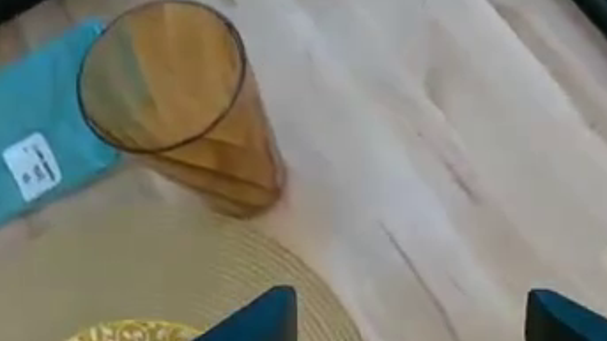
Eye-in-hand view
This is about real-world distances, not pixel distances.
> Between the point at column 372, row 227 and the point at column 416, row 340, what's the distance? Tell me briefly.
Estimated: 88 mm.
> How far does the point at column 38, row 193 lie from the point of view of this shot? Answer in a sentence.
Its depth is about 480 mm.
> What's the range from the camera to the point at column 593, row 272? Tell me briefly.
Estimated at 376 mm.
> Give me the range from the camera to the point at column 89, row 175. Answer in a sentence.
It's about 476 mm away.
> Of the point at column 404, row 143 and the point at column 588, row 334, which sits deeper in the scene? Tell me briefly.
Probably the point at column 404, row 143.
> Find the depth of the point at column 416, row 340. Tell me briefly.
Roughly 383 mm from the viewpoint.
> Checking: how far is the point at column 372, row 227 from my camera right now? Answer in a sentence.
Its depth is about 420 mm.
